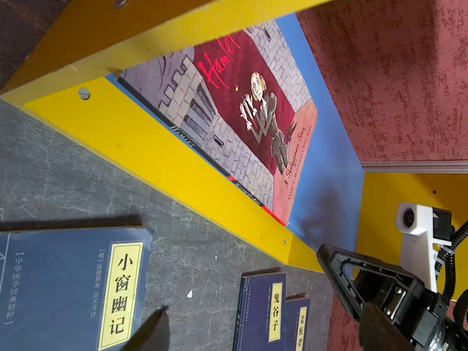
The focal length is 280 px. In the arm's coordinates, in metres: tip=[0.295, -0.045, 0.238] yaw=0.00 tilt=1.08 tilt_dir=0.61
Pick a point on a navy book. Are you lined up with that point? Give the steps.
Navy book: pixel (59, 314)
Going straight down, the gripper lands at: (18, 246)
Gap right in the picture ≈ 0.030 m
Gap up in the picture ≈ -0.058 m
Picture right, in the arm's axes = (cos(yaw), sin(yaw)) = (cos(0.00), sin(0.00)) = (1.000, 0.000)
Picture up, in the arm's axes = (-sin(yaw), cos(yaw)) = (0.000, 1.000)
Move = gap right × picture right + gap up × picture up = 0.030 × (1.000, 0.000) + (-0.058) × (0.000, 1.000) = (0.030, -0.058) m
Goal = tip + move = (0.295, -0.045) + (0.030, -0.058) = (0.325, -0.103) m
Distance to move = √(0.030² + (-0.058)²) = 0.065 m
Lined up (within 0.02 m)? 0.065 ≥ 0.02, so no
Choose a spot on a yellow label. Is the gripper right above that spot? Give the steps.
Yellow label: pixel (125, 253)
Going straight down, the gripper lands at: (18, 246)
Gap right in the picture ≈ 0.083 m
Gap up in the picture ≈ -0.020 m
Picture right, in the arm's axes = (cos(yaw), sin(yaw)) = (cos(0.00), sin(0.00)) = (1.000, 0.000)
Picture up, in the arm's axes = (-sin(yaw), cos(yaw)) = (0.000, 1.000)
Move = gap right × picture right + gap up × picture up = 0.083 × (1.000, 0.000) + (-0.020) × (0.000, 1.000) = (0.083, -0.020) m
Goal = tip + move = (0.295, -0.045) + (0.083, -0.020) = (0.378, -0.065) m
Distance to move = √(0.083² + (-0.020)²) = 0.085 m
Lined up (within 0.02 m)? 0.085 ≥ 0.02, so no
